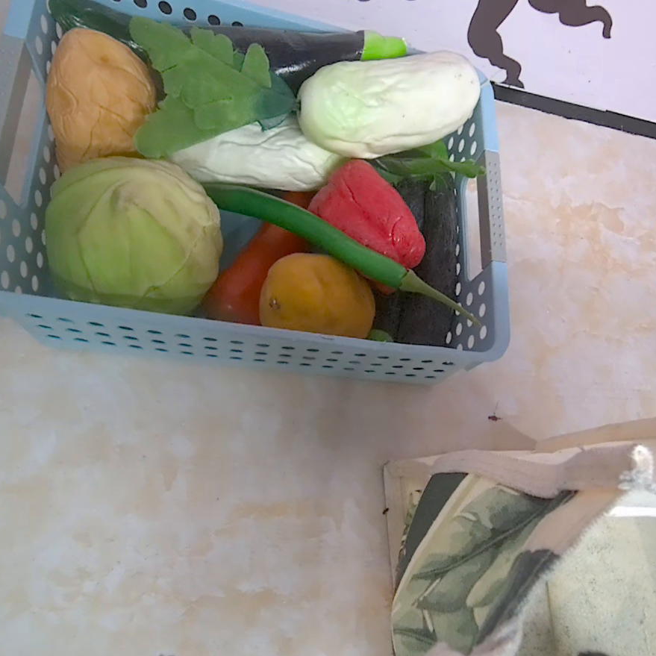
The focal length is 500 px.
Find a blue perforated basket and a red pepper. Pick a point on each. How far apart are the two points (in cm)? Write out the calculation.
Blue perforated basket: pixel (229, 348), depth ≈ 30.2 cm
Red pepper: pixel (369, 216), depth ≈ 31.2 cm
Gap in the image plane ≈ 11.5 cm
Depth gap = 31.2 - 30.2 = 1.0 cm
Distance = sqrt(gap in the image plane^2 + depth gap^2) = sqrt(11.5^2 + 1.0^2) = 11.5 cm
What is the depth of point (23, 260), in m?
0.282
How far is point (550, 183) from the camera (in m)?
0.466
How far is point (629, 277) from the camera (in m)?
0.464
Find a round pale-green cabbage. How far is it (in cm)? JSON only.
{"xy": [132, 236], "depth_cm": 25.8}
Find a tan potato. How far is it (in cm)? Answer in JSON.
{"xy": [97, 92], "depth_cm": 28.5}
